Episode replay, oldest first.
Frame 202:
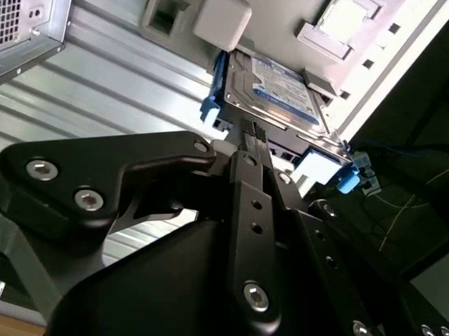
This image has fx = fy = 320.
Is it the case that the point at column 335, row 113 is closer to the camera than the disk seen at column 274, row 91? No
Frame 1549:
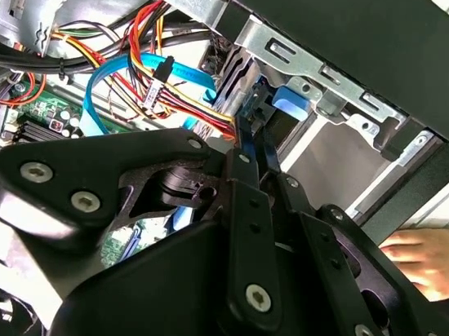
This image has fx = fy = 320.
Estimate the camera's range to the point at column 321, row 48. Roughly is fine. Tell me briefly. Depth: 12 cm.
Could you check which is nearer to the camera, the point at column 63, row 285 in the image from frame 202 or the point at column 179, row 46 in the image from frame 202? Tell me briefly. The point at column 63, row 285 in the image from frame 202 is nearer the lens.
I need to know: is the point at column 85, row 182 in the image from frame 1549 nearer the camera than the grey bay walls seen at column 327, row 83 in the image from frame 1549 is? Yes
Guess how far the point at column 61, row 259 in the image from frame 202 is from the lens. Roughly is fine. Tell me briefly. Roughly 7 cm.
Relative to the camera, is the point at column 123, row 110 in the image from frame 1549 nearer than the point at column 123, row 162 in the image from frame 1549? No
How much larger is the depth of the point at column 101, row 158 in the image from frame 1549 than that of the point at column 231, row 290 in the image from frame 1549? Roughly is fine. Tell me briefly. The gap is 2 cm.
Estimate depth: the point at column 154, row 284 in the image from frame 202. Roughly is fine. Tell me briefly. About 7 cm from the camera.
